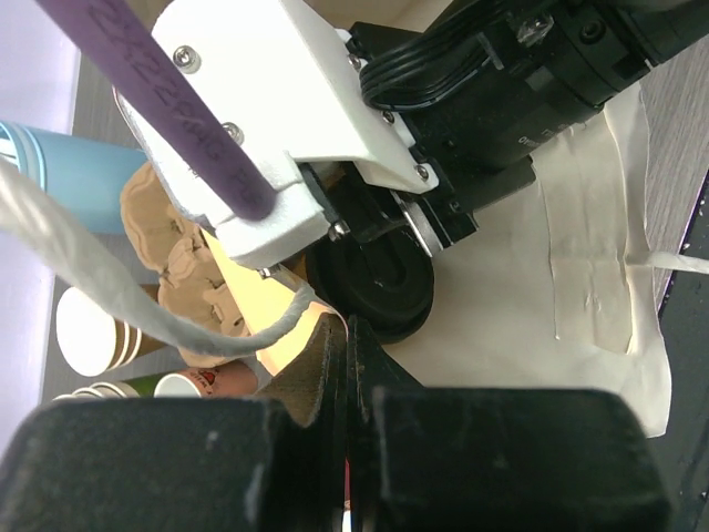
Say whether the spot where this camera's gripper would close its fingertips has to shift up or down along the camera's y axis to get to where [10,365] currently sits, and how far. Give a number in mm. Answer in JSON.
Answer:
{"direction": "down", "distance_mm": 125}

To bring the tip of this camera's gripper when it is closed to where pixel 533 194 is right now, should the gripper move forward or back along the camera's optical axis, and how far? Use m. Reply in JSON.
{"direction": "forward", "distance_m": 0.167}

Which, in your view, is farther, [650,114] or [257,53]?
[650,114]

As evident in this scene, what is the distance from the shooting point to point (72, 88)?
1.948 feet

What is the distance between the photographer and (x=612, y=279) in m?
0.321

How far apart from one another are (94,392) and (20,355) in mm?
365

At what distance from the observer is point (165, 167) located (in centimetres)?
9.4

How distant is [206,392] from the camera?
39.4 cm

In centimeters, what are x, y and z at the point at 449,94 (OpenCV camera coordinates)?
(2.9, -5.3, 13.3)

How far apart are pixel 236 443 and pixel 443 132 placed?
0.129m

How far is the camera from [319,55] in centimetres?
9.9

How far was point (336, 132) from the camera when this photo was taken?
0.093 meters

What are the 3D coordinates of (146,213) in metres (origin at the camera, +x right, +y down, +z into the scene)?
(-0.226, -0.059, 0.467)

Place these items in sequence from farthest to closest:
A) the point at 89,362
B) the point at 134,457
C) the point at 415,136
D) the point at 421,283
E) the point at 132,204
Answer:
the point at 132,204
the point at 89,362
the point at 421,283
the point at 415,136
the point at 134,457

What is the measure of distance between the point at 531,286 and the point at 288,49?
0.952ft

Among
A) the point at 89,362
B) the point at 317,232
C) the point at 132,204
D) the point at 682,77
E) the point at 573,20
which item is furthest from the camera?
the point at 132,204

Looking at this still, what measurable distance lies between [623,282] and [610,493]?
33.8 centimetres

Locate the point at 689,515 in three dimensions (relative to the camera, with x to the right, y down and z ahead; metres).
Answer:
(0.235, 0.174, 0.304)

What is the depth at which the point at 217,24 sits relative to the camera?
9.4cm

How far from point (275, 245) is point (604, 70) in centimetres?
10.5

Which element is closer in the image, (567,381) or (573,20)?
(573,20)

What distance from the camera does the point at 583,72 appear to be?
12.1 cm

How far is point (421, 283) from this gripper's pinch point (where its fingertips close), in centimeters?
12.8

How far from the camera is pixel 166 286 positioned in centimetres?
43.0

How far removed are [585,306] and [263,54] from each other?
0.315m

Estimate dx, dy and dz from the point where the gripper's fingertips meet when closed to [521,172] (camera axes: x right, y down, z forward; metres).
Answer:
(0.071, -0.057, 0.027)
